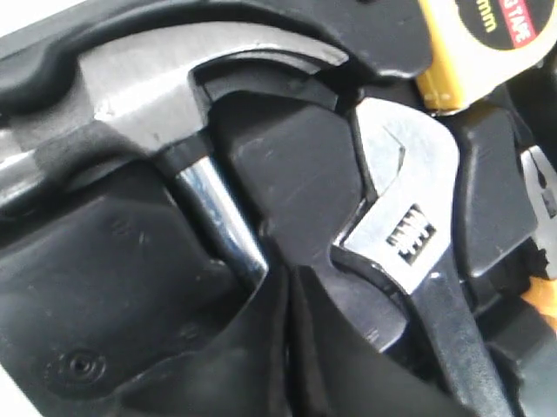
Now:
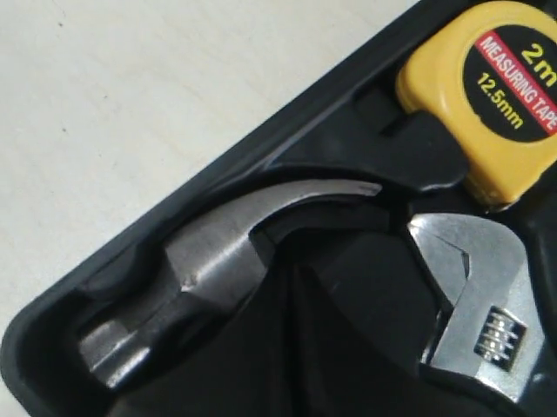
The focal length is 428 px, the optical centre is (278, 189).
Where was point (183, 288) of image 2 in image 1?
[97, 116]
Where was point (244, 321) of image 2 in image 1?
on the gripper
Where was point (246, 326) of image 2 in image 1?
on the gripper
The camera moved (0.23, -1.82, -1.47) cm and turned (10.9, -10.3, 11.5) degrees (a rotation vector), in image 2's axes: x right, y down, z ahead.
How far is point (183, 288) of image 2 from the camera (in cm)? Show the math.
In image 1: (97, 116)
Lens distortion: small
Corrected for the turn = (97, 116) rotated by (-10.9, 10.3, -11.5) degrees = (181, 227)
Shift in y = 227 - 288 = -61 px
Pixels from centre = 227 - 189 = 38 px
Depth = (focal length · move down - pixels from centre · move ahead) / shift = (428 · (-1.82) - 38 · (-1.47)) / (-61) = (-778.96 - (-55.86)) / (-61) = -723.1 / (-61) = 11.9 cm
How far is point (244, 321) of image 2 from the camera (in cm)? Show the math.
In image 1: it moves with the camera, so can't triangulate
Estimated depth ≈ 8.5 cm
